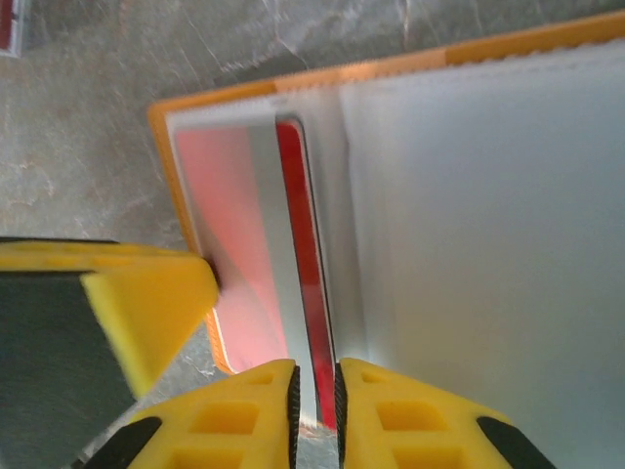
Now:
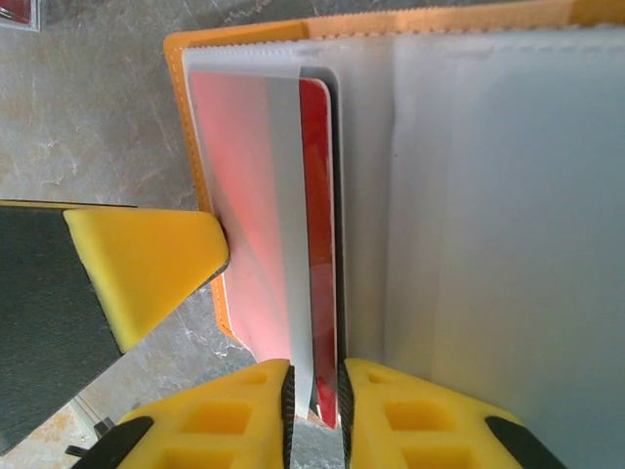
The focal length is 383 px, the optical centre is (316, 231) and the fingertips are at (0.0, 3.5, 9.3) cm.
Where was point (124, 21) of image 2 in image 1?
[116, 58]
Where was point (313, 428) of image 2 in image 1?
[301, 440]
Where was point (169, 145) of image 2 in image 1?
[159, 174]
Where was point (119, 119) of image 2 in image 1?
[106, 147]
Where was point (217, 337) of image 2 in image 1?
[204, 356]
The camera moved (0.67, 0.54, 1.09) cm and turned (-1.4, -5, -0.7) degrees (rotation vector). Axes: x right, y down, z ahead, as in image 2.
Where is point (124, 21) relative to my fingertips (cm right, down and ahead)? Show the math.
Match in image 1: (116, 58)
Lens distortion: small
Without the rotation = (116, 58) rotated by (1.4, 5, 0.7) degrees = (157, 52)
Shift in x = 157 - 124 = 33 px
Pixels from centre = 157 - 316 = -159 px
Depth = (focal length * move right - pixels from centre * move ahead) / shift = (383 * 0.67 - (-159) * 1.09) / 33 = (256.61 - (-173.31)) / 33 = 429.92 / 33 = 13.0 cm
Right of the camera = (x - centre x) * depth / focal length = (124 - 316) * 13.0 / 383 = -6.5 cm
Down from the camera = (y - centre y) * depth / focal length = (21 - 231) * 13.0 / 383 = -7.1 cm
From the fingertips = (right, down, depth) - fingertips = (-6.5, -7.1, 13.0) - (0.0, 3.5, 9.3) = (-6.5, -10.6, 3.7) cm
Would closing now pinch that exact spot? no
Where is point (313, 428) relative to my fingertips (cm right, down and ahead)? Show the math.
Match in image 1: (301, 440)
Lens distortion: small
Without the rotation = (301, 440) rotated by (1.4, 5, 0.7) degrees = (332, 428)
Shift in x = 332 - 313 = 19 px
Pixels from centre = 332 - 316 = 16 px
Depth = (focal length * move right - pixels from centre * move ahead) / shift = (383 * 0.67 - 16 * 1.09) / 19 = (256.61 - 17.44) / 19 = 239.17 / 19 = 12.6 cm
Right of the camera = (x - centre x) * depth / focal length = (313 - 316) * 12.6 / 383 = -0.1 cm
Down from the camera = (y - centre y) * depth / focal length = (428 - 231) * 12.6 / 383 = 6.5 cm
From the fingertips = (right, down, depth) - fingertips = (-0.1, 6.5, 12.6) - (0.0, 3.5, 9.3) = (-0.1, 3.0, 3.3) cm
Would closing now pinch that exact spot? no
